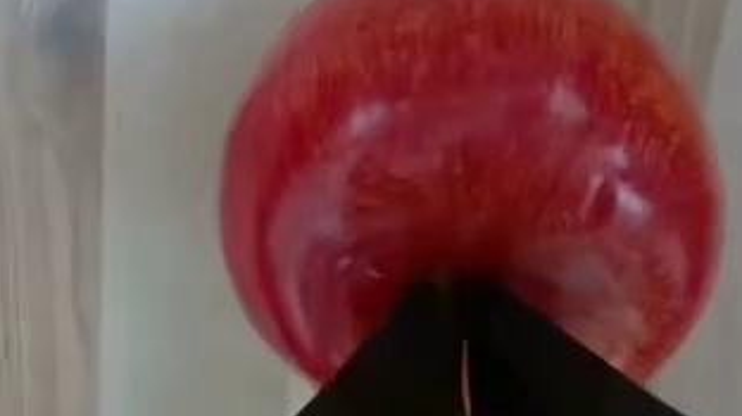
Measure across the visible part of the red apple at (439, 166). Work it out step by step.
Actual size ≈ 7.4 cm
Opposite edges: (224, 168), (714, 165)
Apparent size = sqrt((714 - 224)^2 + (168 - 165)^2) = 490 px
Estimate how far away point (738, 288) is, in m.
0.193
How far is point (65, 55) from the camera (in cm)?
15.8
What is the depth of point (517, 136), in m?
0.102
